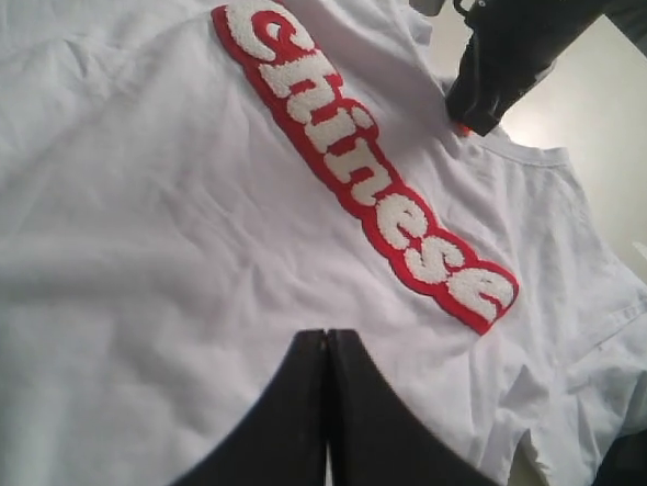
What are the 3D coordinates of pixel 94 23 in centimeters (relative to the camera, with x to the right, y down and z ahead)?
(-13.7, -13.2, 32.3)

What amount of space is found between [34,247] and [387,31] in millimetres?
304

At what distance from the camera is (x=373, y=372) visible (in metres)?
0.096

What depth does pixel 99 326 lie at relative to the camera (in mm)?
246

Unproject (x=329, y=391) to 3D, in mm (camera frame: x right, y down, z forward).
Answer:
(1, 26, 97)

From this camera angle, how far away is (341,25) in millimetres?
401

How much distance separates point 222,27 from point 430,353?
0.811 feet

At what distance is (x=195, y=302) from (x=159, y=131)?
10.5 cm

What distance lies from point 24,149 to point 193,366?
0.136m

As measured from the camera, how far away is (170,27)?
0.345m

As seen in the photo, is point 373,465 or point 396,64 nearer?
point 373,465

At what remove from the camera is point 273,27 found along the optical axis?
37.3 cm

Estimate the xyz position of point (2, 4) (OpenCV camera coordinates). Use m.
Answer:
(-0.182, -0.135, 0.304)

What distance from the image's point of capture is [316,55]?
379 millimetres

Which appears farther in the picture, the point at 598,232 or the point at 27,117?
the point at 598,232

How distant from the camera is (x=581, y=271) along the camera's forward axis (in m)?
0.433

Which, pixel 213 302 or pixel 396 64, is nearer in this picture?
pixel 213 302

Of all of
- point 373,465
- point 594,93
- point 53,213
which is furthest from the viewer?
point 594,93

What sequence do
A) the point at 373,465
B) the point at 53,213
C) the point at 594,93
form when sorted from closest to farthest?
the point at 373,465 < the point at 53,213 < the point at 594,93

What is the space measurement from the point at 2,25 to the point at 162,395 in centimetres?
22.2

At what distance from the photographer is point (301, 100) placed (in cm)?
35.8

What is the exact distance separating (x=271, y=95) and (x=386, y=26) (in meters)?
0.134

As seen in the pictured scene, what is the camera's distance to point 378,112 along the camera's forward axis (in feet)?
1.291
